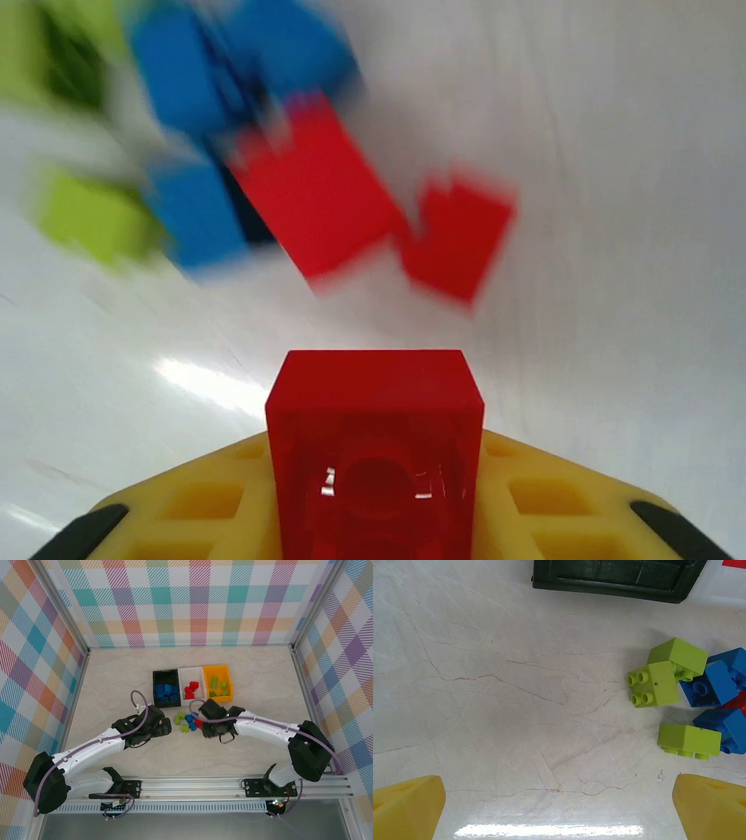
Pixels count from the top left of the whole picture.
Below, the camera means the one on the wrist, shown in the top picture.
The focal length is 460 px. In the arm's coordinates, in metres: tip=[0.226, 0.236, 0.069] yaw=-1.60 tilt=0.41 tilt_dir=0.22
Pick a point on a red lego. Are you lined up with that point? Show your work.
Red lego: pixel (376, 433)
Going straight down, the gripper lands at: (374, 454)
Error right in the picture ≈ 0.003 m
Error up in the picture ≈ 0.016 m
Picture right, in the arm's axes = (cos(yaw), sin(yaw)) = (cos(-1.60), sin(-1.60)) = (-0.029, -1.000)
Picture up, in the arm's axes = (-sin(yaw), cos(yaw)) = (1.000, -0.029)
Move = error right * picture right + error up * picture up = 0.003 * (-0.029, -1.000) + 0.016 * (1.000, -0.029) = (0.016, -0.003) m
New position = tip + move = (0.226, 0.236) + (0.016, -0.003) = (0.242, 0.233) m
Length of the move = sqrt(0.016^2 + (-0.003)^2) = 0.016 m
Lined up (within 0.02 m)? 0.016 < 0.02, so yes
